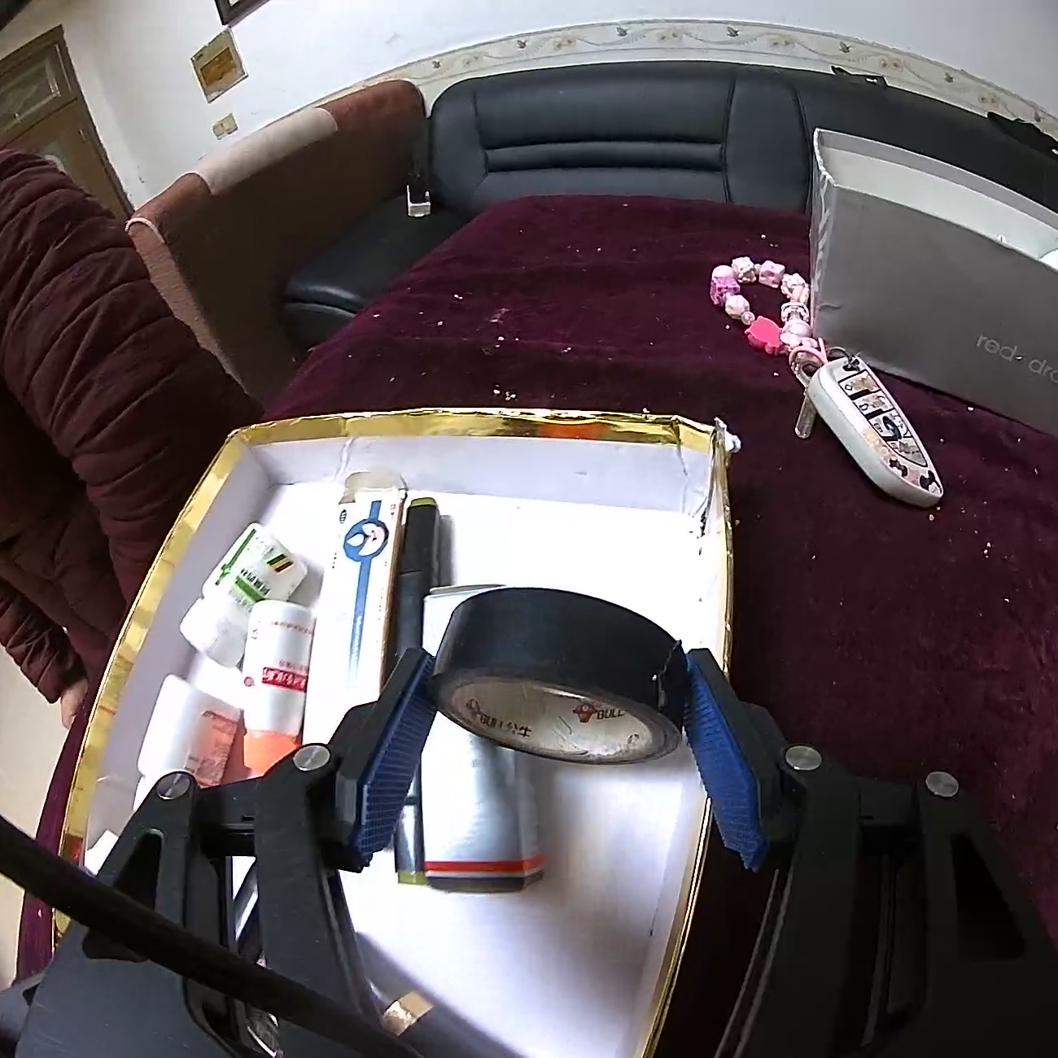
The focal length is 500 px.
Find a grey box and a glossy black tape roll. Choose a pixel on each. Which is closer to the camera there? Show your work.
Grey box: at (929, 281), depth: about 16.0 cm
Glossy black tape roll: at (540, 670), depth: about 9.2 cm
Comparison: 9.2 < 16.0
Closer to the camera: glossy black tape roll
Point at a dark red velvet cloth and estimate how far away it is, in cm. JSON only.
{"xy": [970, 681], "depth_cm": 13.3}
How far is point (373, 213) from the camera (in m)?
1.105
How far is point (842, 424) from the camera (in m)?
0.181
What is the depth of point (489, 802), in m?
0.121
